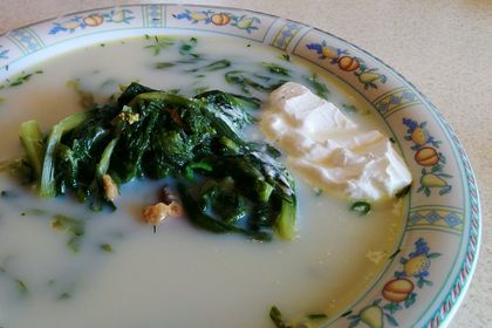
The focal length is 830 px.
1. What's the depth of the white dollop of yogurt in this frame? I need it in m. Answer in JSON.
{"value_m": 0.311}
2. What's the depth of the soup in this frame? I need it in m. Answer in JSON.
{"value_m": 0.287}
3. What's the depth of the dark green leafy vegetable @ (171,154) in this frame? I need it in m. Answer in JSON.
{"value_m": 0.308}
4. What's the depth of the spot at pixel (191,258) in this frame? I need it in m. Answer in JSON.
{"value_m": 0.282}
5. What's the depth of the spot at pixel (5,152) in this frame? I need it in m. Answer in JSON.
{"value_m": 0.315}
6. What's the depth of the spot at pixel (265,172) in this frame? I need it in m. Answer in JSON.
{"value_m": 0.302}
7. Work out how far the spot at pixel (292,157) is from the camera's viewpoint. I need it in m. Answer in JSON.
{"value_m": 0.313}
